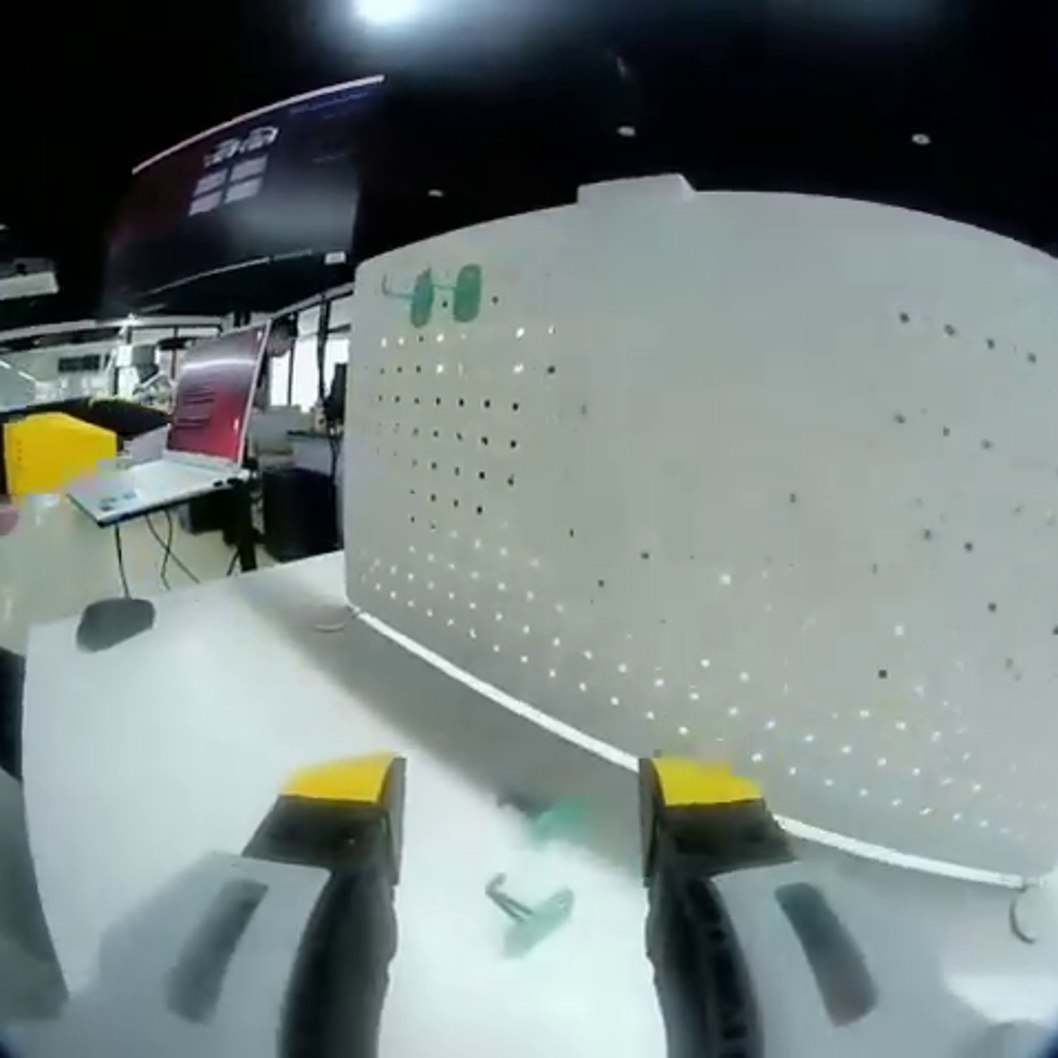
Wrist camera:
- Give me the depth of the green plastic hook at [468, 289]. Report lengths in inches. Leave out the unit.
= 12.1
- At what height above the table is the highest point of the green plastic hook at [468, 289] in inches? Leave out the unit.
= 13.0
